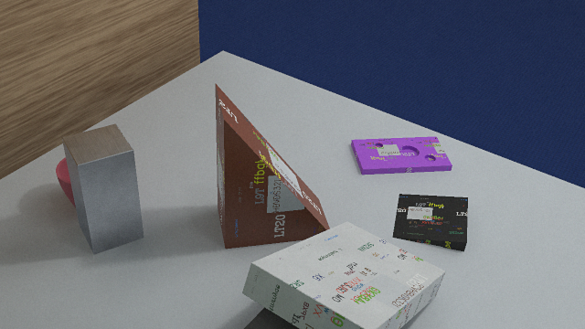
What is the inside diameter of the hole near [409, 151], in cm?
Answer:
3
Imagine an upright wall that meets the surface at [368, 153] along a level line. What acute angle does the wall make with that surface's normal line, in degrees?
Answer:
0
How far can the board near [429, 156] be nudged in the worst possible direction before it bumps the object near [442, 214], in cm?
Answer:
4
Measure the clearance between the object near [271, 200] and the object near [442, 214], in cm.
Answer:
7
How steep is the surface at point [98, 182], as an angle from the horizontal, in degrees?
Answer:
90
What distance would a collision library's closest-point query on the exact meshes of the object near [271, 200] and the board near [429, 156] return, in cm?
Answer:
8
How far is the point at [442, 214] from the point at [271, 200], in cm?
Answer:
22
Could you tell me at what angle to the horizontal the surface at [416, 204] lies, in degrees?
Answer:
10
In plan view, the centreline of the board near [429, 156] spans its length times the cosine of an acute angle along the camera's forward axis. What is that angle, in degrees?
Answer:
79
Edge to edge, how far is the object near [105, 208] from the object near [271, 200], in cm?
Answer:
9
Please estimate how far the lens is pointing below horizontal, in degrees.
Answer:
37
